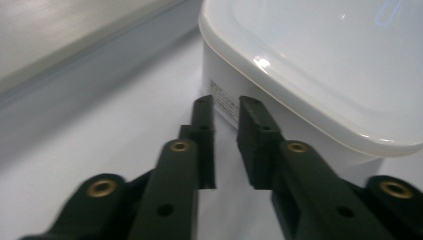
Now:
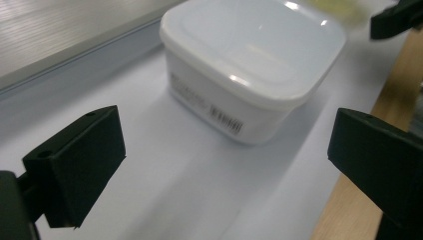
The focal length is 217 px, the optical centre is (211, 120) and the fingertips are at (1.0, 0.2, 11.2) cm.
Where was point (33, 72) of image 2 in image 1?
[34, 73]
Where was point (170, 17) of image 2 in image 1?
[213, 5]
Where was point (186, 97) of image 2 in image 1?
[229, 113]
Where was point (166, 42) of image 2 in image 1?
[208, 40]
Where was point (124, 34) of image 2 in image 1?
[145, 18]
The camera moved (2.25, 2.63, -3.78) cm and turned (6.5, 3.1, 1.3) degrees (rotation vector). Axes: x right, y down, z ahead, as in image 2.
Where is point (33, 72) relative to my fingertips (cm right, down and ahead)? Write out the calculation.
Match in image 1: (34, 73)
Lens distortion: small
With the camera's turn undone = (34, 73) rotated by (-6.5, -3.1, -1.3) degrees = (16, 101)
Parallax in y = 101 - 72 = 29 px
Pixels from centre = 101 - 120 = -19 px
Depth = (focal length * move down - pixels from centre * move ahead) / parallax = (217 * 2.63 - (-19) * (-3.78)) / 29 = (570.71 - 71.82) / 29 = 498.89 / 29 = 17.2 cm
Right of the camera ~ -14.3 cm
Down from the camera ~ -3.8 cm
From the fingertips = (right, down, depth) - fingertips = (-14.3, -3.8, 17.2) - (1.0, 0.2, 11.2) = (-15.3, -4.0, 6.0) cm
Would closing now pinch that exact spot? no
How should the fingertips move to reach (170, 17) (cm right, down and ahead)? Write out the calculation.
Match in image 1: (213, 5)
Lens distortion: small
With the camera's turn undone = (213, 5) rotated by (-6.5, -3.1, -1.3) degrees = (199, 35)
Parallax in x = 199 - 170 = 29 px
Pixels from centre = 199 - 211 = -12 px
Depth = (focal length * move right - pixels from centre * move ahead) / parallax = (217 * 2.25 - (-12) * (-3.78)) / 29 = (488.25 - 45.36) / 29 = 442.89 / 29 = 15.3 cm
Right of the camera = (x - centre x) * depth / focal length = (170 - 211) * 15.3 / 217 = -2.9 cm
Down from the camera = (y - centre y) * depth / focal length = (17 - 120) * 15.3 / 217 = -7.3 cm
From the fingertips = (right, down, depth) - fingertips = (-2.9, -7.3, 15.3) - (1.0, 0.2, 11.2) = (-3.9, -7.5, 4.1) cm
Would closing now pinch that exact spot? no
